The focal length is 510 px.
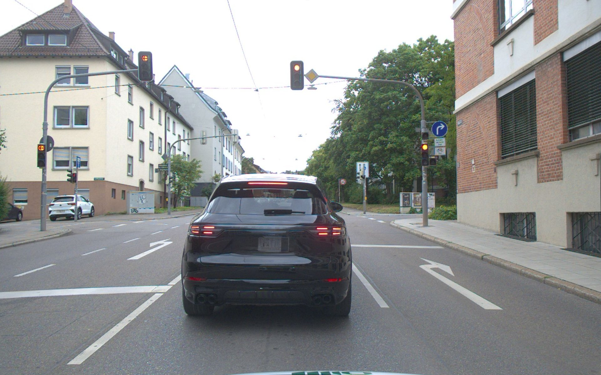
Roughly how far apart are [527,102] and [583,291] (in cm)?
818

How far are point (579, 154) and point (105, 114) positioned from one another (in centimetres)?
3327

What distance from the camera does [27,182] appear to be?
120ft

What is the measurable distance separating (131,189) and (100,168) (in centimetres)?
586

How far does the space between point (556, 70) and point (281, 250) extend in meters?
10.4

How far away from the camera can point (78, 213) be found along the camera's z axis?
30.4m

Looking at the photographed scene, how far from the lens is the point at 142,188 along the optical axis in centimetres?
4616

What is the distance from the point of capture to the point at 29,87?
1456 inches

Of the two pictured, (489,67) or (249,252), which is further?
(489,67)

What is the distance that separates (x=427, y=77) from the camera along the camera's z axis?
44467 mm

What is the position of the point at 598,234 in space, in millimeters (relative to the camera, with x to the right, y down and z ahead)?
(6393, 1040, 11026)

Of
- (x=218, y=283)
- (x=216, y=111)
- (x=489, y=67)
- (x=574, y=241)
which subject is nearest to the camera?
(x=218, y=283)

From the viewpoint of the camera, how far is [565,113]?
12231mm

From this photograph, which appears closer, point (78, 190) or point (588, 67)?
point (588, 67)

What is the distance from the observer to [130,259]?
11.0 meters

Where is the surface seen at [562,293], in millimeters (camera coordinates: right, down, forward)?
(3906, 1583, 7669)

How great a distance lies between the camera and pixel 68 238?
56.8 ft

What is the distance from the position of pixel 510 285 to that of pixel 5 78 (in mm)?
39259

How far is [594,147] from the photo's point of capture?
1098 cm

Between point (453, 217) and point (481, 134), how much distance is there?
5.75m

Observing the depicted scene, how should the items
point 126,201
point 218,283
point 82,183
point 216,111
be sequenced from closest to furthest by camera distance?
1. point 218,283
2. point 82,183
3. point 126,201
4. point 216,111

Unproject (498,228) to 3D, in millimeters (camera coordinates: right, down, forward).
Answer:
(6166, 1335, 16121)

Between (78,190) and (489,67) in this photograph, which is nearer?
(489,67)
